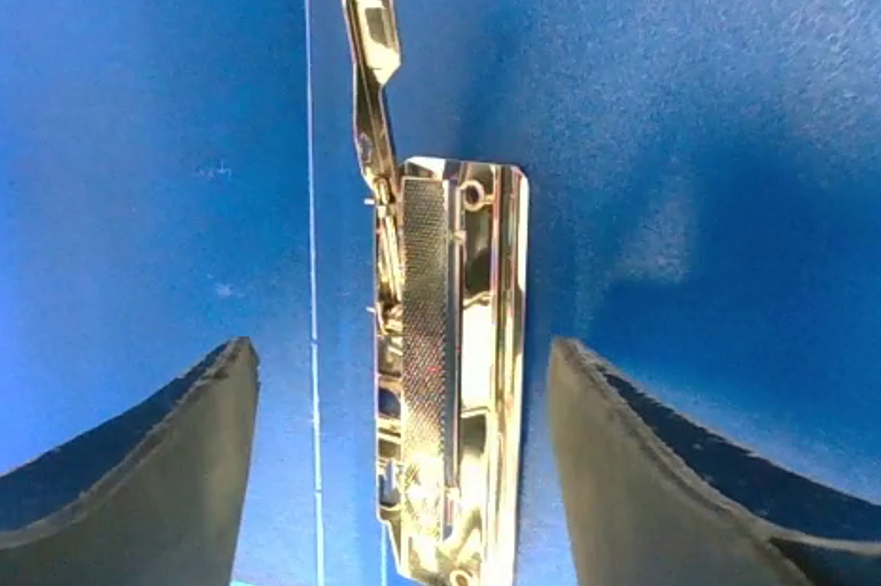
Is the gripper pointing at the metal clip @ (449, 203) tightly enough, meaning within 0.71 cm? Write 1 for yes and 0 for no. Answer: 0
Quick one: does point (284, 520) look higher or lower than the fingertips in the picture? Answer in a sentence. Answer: Point (284, 520) is lower in the picture.
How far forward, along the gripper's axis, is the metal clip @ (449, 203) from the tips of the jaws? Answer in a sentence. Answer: Projected onto the approach axis, the distance from the fingertips to the metal clip @ (449, 203) comes to 2.5 cm.
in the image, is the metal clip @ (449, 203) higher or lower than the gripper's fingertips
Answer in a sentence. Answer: In the image, the metal clip @ (449, 203) appears higher than the gripper's fingertips.
